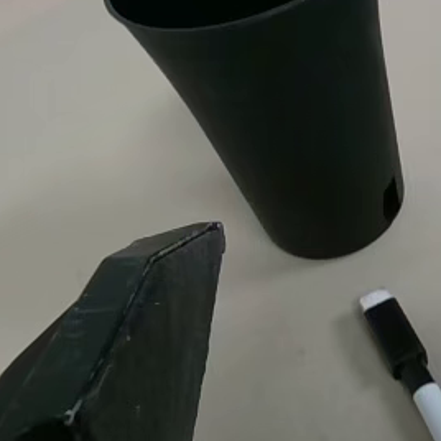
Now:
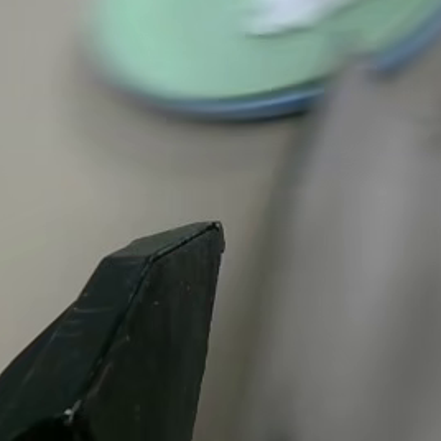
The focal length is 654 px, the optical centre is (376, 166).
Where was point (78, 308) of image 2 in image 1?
on the gripper
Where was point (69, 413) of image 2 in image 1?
on the gripper
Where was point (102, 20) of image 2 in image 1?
out of view
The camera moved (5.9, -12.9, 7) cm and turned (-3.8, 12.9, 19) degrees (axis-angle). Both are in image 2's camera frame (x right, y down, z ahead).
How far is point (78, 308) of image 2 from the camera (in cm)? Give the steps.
In image 1: it moves with the camera, so can't triangulate
Estimated depth ≈ 7.0 cm
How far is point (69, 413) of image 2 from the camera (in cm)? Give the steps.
In image 1: it moves with the camera, so can't triangulate
Estimated depth ≈ 5.7 cm
